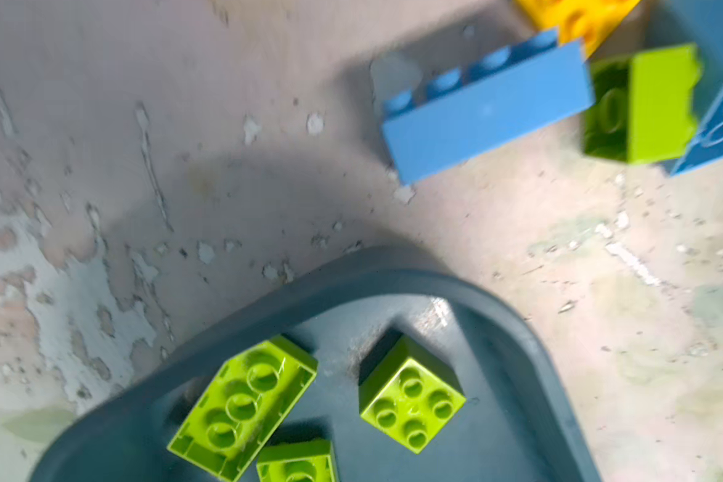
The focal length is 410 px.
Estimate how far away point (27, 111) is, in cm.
14.3
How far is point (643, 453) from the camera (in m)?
0.22
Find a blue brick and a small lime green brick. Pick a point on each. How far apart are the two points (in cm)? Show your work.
Blue brick: pixel (527, 87), depth ≈ 12.7 cm
Small lime green brick: pixel (412, 398), depth ≈ 16.3 cm
Difference in the image plane ≈ 10.5 cm
Depth difference = 16.3 - 12.7 = 3.6 cm
Distance = √(difference in the image plane² + depth difference²) = √(10.5² + 3.6²) = 11.1 cm
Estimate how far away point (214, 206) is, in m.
0.16
